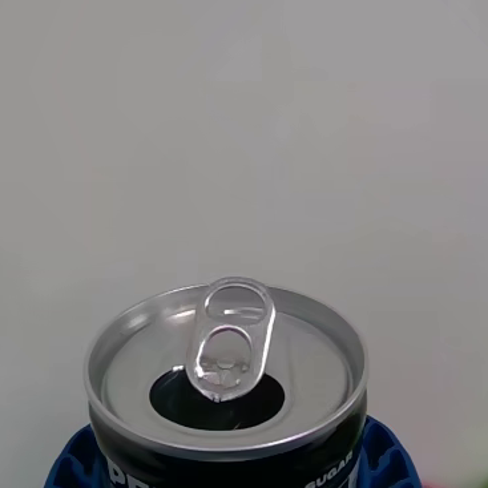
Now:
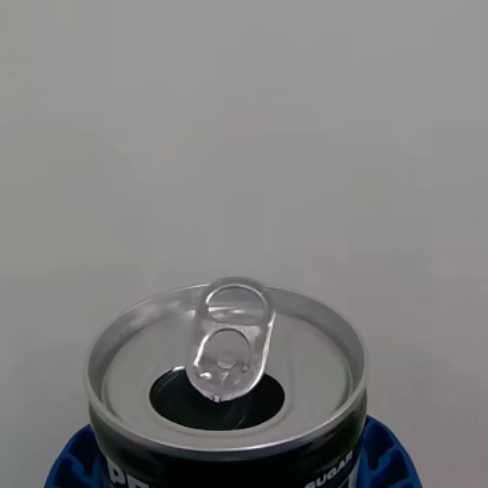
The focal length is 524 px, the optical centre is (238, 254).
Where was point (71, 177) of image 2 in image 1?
[159, 206]
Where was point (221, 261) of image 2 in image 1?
[238, 270]
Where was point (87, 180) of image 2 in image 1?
[168, 209]
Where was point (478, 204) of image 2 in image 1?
[391, 251]
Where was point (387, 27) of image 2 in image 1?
[347, 141]
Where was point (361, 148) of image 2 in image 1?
[327, 209]
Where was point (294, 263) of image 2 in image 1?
[281, 277]
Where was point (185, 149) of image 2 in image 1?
[228, 197]
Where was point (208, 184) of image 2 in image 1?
[238, 220]
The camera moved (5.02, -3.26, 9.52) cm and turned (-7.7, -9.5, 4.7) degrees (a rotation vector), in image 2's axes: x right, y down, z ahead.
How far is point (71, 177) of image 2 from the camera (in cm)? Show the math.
Match in image 1: (159, 206)
Lens distortion: small
Without the rotation = (159, 206) rotated by (7.7, 9.5, -4.7) degrees = (239, 138)
Parallax in x = 239 - 71 = 168 px
Pixels from centre = 239 - 238 = 1 px
Depth = (focal length * move right - pixels from centre * move ahead) / parallax = (524 * 5.02 - 1 * 9.52) / 168 = (2630.48 - 9.52) / 168 = 2620.96 / 168 = 15.6 cm
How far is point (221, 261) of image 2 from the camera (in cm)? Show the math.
Match in image 1: (238, 270)
Lens distortion: small
Without the rotation = (238, 270) rotated by (7.7, 9.5, -4.7) degrees = (324, 195)
Parallax in x = 324 - 221 = 103 px
Pixels from centre = 324 - 238 = 86 px
Depth = (focal length * move right - pixels from centre * move ahead) / parallax = (524 * 5.02 - 86 * 9.52) / 103 = (2630.48 - 818.72) / 103 = 1811.76 / 103 = 17.6 cm
